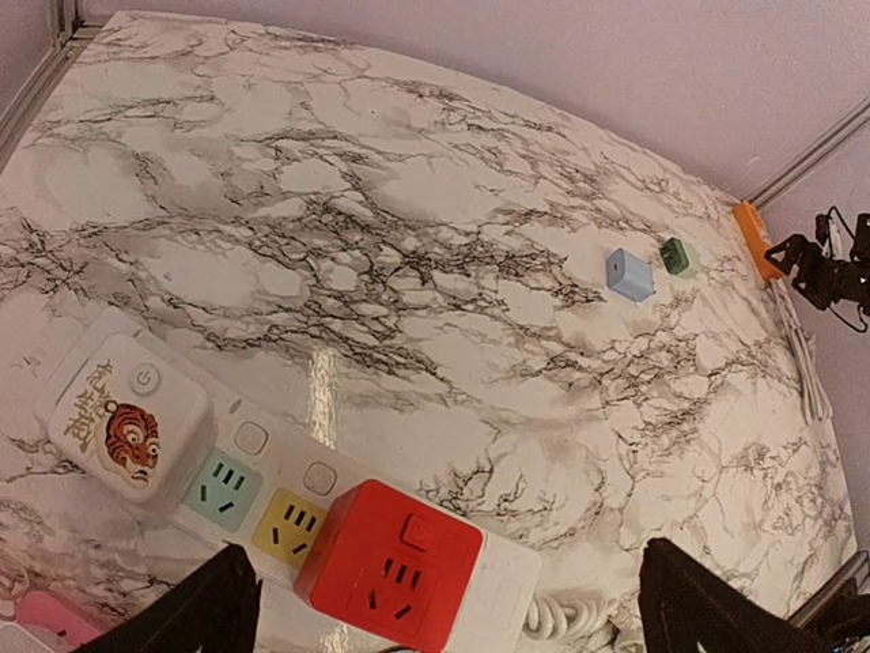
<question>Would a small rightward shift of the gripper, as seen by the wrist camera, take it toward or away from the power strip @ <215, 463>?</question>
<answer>away from</answer>
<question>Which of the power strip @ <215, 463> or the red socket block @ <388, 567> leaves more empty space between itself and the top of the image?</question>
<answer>the red socket block</answer>
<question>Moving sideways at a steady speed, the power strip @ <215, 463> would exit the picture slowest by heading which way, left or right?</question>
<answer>right</answer>
